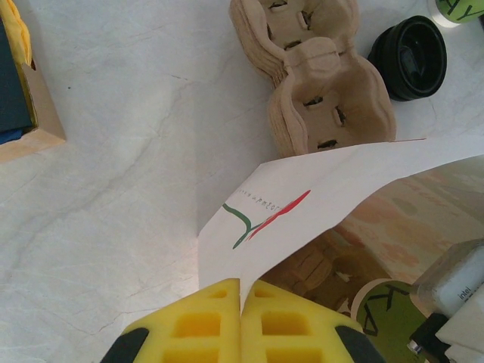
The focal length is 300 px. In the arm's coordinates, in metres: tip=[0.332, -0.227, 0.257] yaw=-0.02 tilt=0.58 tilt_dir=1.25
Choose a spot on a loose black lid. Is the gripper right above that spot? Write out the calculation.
Loose black lid: at (412, 57)
Where the gripper would land: (196, 235)
Error right in the image: about 0.252 m
Error up in the image: about 0.209 m
Image right, in the arm's axes = (cos(yaw), sin(yaw)) = (cos(-0.02), sin(-0.02)) = (1.000, -0.020)
Image up, in the arm's axes = (-sin(yaw), cos(yaw)) = (0.020, 1.000)
Move = error right * image right + error up * image up = 0.252 * (1.000, -0.020) + 0.209 * (0.020, 1.000) = (0.256, 0.204) m
New position = tip + move = (0.332, -0.227) + (0.256, 0.204) = (0.588, -0.023) m
Length of the move = sqrt(0.256^2 + 0.204^2) = 0.327 m
Lined up (within 0.02 m)? 0.327 >= 0.02, so no
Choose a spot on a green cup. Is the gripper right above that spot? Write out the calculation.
Green cup: at (386, 318)
Where the gripper would land: (196, 235)
Error right in the image: about 0.128 m
Error up in the image: about -0.051 m
Image right, in the arm's axes = (cos(yaw), sin(yaw)) = (cos(-0.02), sin(-0.02)) = (1.000, -0.020)
Image up, in the arm's axes = (-sin(yaw), cos(yaw)) = (0.020, 1.000)
Move = error right * image right + error up * image up = 0.128 * (1.000, -0.020) + (-0.051) * (0.020, 1.000) = (0.127, -0.054) m
New position = tip + move = (0.332, -0.227) + (0.127, -0.054) = (0.459, -0.281) m
Length of the move = sqrt(0.127^2 + (-0.054)^2) = 0.138 m
Lined up (within 0.02 m)? 0.138 >= 0.02, so no
